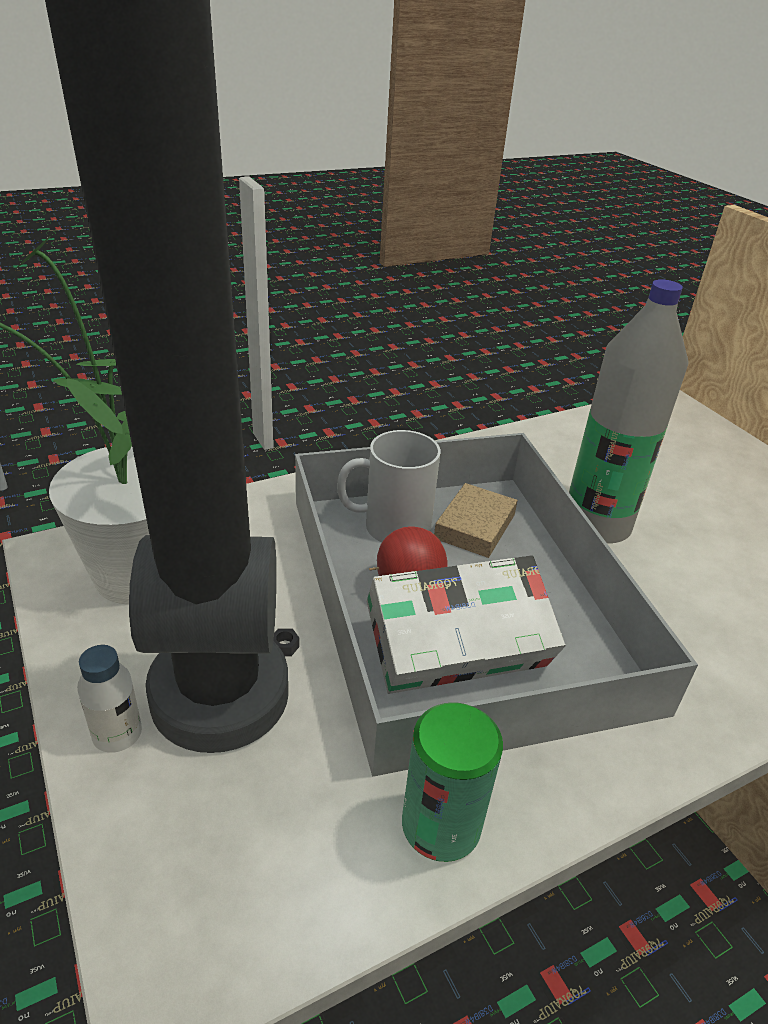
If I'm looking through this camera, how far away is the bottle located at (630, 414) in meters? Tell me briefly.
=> Roughly 0.823 m from the viewpoint.
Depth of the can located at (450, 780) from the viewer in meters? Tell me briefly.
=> Maybe 0.530 m.
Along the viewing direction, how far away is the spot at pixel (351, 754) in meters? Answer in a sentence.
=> The depth is 0.674 m.
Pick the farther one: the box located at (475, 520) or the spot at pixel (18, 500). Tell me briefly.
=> The spot at pixel (18, 500), I'd say.
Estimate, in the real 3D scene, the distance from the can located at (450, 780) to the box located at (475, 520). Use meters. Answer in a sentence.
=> I'd say 0.422 m.
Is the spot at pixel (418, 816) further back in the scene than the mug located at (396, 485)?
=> No.
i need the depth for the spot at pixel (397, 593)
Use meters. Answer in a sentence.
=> That's 0.723 m.
